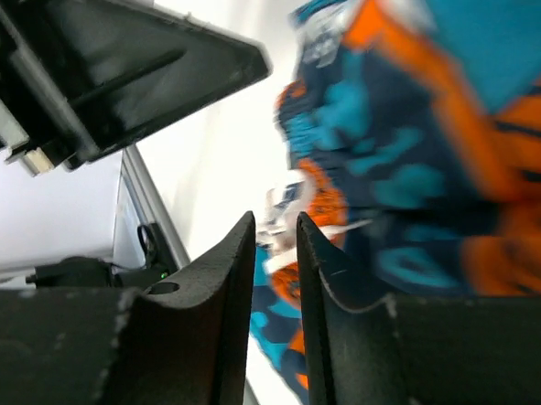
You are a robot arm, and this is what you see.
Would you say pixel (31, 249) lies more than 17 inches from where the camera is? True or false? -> true
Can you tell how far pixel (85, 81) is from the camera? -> Roughly 6.0 inches from the viewpoint.
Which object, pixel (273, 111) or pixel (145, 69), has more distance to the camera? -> It's pixel (273, 111).
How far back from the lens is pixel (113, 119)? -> It's roughly 6.4 inches from the lens.
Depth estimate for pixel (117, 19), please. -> Roughly 5.7 inches from the viewpoint.
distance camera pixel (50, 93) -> About 5.9 inches.
